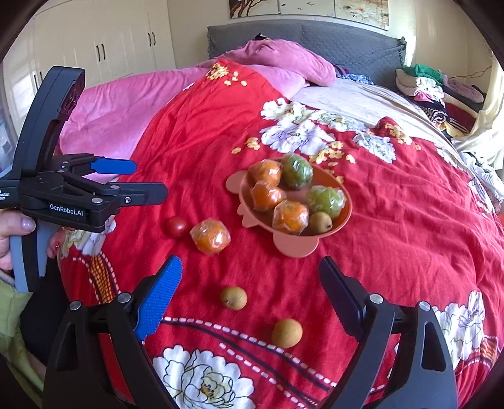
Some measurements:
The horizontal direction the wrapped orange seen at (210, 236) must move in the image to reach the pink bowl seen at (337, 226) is right.
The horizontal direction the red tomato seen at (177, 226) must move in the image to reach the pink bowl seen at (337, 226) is right.
